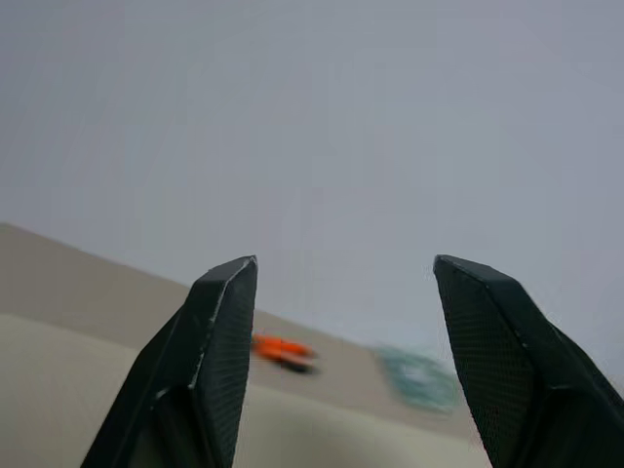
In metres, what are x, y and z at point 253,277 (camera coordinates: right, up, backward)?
(-0.015, -0.011, -0.100)

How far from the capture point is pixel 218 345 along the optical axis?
0.221 ft

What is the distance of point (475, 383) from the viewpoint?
79 mm

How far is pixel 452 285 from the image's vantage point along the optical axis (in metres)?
0.092

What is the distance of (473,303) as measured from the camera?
0.259ft

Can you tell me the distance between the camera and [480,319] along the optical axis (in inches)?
2.98

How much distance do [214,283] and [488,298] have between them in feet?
0.174

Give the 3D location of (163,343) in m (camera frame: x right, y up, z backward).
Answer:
(-0.025, -0.018, -0.064)

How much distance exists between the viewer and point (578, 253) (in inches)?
32.39

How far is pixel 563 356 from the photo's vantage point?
6.0 centimetres

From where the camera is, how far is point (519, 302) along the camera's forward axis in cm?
7.0

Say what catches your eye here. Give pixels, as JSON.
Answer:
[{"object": "greenish packet", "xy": [419, 376]}]
